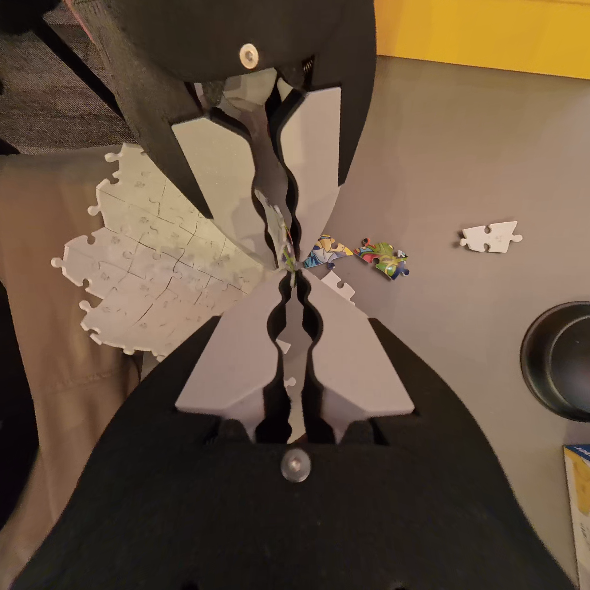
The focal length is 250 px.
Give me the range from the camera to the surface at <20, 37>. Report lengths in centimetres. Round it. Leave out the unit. 99
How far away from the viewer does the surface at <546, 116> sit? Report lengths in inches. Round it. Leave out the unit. 8
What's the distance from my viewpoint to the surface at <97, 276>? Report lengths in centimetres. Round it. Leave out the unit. 16
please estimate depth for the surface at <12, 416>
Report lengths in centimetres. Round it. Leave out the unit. 20
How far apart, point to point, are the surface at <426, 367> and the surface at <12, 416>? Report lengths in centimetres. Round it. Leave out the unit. 31
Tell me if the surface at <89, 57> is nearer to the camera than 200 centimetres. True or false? True.
